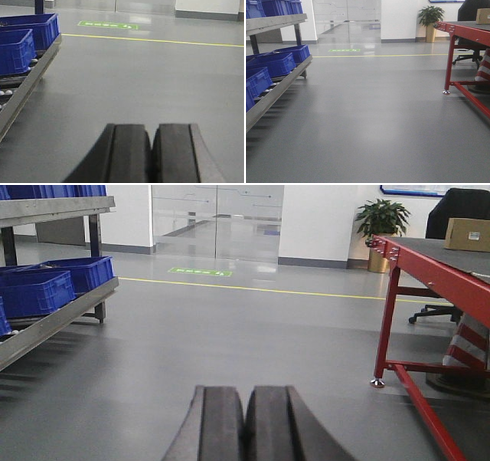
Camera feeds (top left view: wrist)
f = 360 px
the spot at pixel (101,116) z-depth: 2.2 metres
the spot at pixel (180,79) or the spot at pixel (39,104) in front: the spot at pixel (39,104)
the spot at pixel (137,34) camera distance: 4.1 metres
the spot at pixel (180,79) distance from the spot at pixel (9,133): 1.4 metres
distance the spot at pixel (24,117) to the spot at pixel (137,34): 2.2 metres
the spot at pixel (39,104) to the spot at pixel (101,116) dist: 0.4 metres
